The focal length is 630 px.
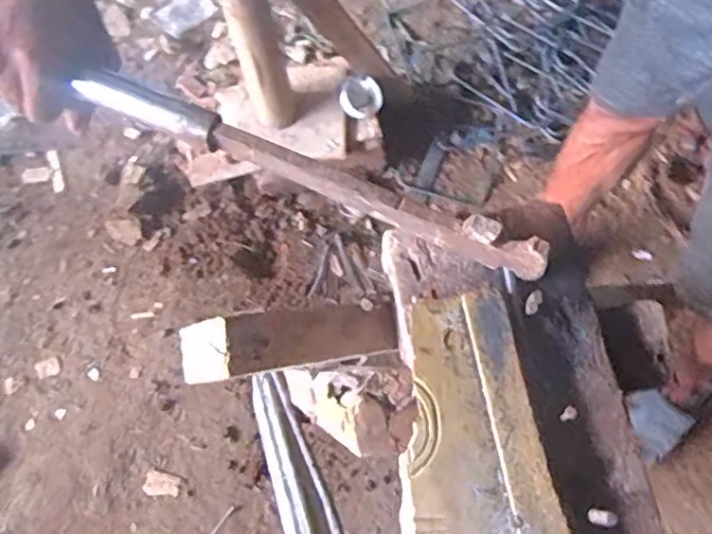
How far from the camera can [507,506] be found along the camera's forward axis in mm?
328

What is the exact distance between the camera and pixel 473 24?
1436mm

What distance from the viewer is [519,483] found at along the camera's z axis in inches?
12.95

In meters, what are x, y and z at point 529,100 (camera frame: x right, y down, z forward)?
(0.370, -0.353, 1.350)

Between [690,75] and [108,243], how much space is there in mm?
1016

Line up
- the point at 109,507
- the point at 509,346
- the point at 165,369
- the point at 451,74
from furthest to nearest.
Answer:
1. the point at 451,74
2. the point at 165,369
3. the point at 109,507
4. the point at 509,346

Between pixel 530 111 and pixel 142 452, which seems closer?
pixel 142 452

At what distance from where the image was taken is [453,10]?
4.751 feet

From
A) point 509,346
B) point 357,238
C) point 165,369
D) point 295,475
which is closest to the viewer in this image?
point 509,346

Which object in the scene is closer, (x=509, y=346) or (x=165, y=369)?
(x=509, y=346)

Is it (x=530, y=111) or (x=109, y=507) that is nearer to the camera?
(x=109, y=507)

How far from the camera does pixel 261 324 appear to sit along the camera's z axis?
0.36 m

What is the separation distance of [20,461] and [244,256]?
0.52 meters

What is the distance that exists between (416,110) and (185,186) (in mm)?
514

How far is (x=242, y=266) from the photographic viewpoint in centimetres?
121.2

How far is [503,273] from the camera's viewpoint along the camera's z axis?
37.9cm

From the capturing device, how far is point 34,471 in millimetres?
1054

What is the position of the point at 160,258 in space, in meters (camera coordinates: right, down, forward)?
(-0.376, -0.017, 1.218)

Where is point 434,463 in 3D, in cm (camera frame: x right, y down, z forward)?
(4.1, 10.3, 33.2)

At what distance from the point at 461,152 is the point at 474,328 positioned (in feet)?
3.34

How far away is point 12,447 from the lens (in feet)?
3.53

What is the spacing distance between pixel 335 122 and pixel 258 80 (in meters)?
0.21

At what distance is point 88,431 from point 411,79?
3.146 ft
